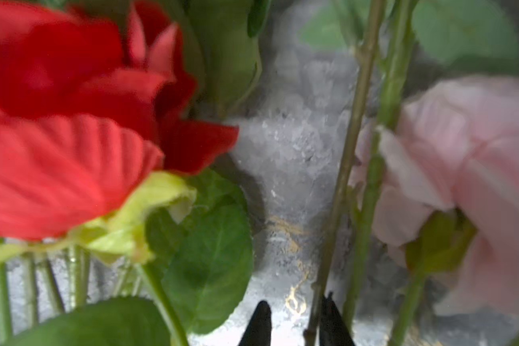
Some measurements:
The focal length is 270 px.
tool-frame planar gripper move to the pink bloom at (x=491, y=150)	4.8 centimeters to the right; 6.1 centimeters up
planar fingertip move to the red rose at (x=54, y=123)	4.5 centimeters to the left; 7.1 centimeters up
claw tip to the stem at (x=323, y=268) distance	2.7 centimeters
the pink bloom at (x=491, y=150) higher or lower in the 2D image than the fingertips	higher
